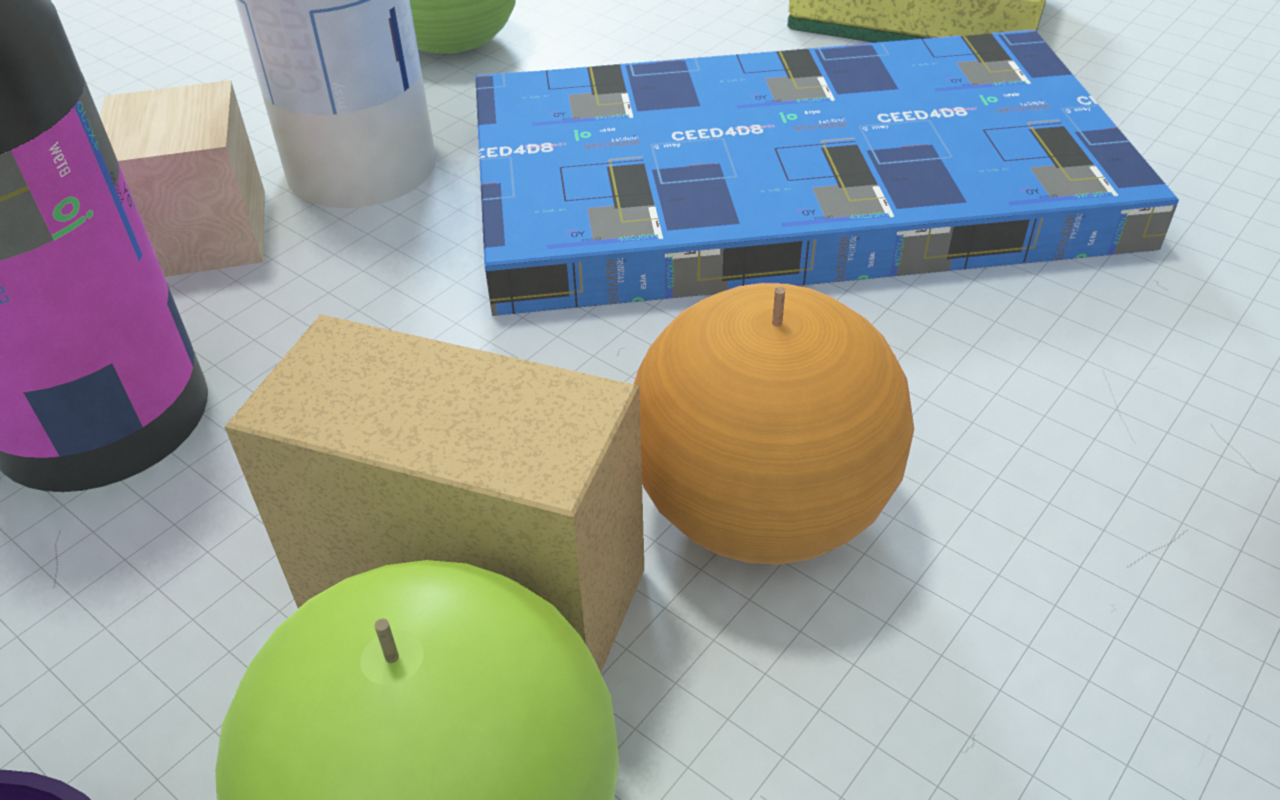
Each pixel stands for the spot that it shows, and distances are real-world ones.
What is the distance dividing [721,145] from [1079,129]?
0.134 metres

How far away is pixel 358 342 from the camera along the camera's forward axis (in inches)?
10.31

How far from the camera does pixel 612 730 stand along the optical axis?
21.7cm

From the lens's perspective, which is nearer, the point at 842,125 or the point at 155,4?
the point at 842,125

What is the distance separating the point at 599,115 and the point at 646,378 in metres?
0.183

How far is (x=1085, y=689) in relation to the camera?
0.271 meters

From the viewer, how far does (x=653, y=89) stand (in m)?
0.440

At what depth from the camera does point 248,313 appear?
38.1 cm

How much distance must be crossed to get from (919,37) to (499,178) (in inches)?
8.81

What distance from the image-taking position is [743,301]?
0.276 metres

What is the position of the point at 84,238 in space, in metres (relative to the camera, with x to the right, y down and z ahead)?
(-0.141, -0.041, 0.282)

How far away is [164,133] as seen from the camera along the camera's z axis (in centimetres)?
37.5

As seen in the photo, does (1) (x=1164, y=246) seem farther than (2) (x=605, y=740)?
Yes

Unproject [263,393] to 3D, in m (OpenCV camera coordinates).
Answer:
(-0.085, -0.001, 0.250)

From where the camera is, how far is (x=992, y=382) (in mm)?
349

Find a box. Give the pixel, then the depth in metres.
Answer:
(447,469), 0.232 metres

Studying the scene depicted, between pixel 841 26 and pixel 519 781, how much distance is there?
41.6cm

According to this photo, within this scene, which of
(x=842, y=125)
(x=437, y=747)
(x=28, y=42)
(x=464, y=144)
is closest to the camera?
(x=437, y=747)
